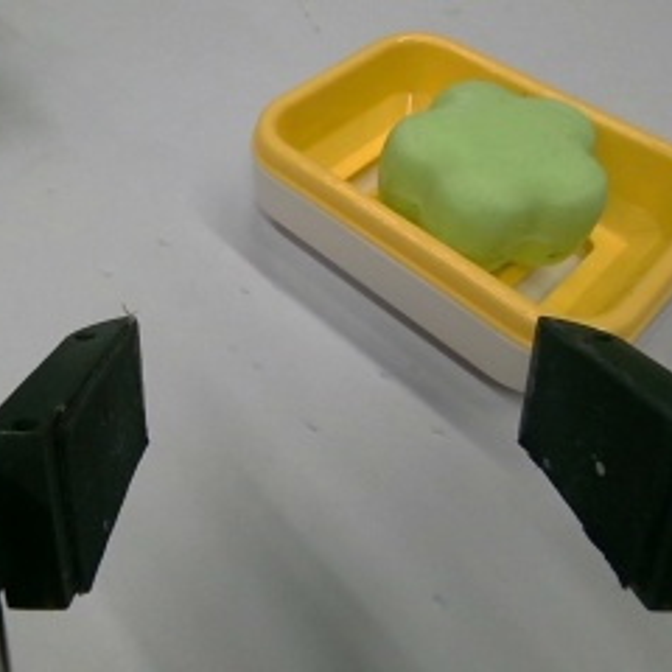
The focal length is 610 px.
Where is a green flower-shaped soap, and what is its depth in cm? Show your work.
Location: (491, 175)
Edge pixels: (415, 115), (592, 229)
Size in the image = √((592 − 415)² + (229 − 115)²) = 211 px
Real size ≈ 6.0 cm
Depth = focal length × real size / size in the image = 610 × 6.0 / 211 = 17.3 cm
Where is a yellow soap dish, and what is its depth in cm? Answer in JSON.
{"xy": [326, 124], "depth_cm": 21.4}
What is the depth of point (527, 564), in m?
0.151
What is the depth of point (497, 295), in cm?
15.3
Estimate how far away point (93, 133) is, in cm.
24.9
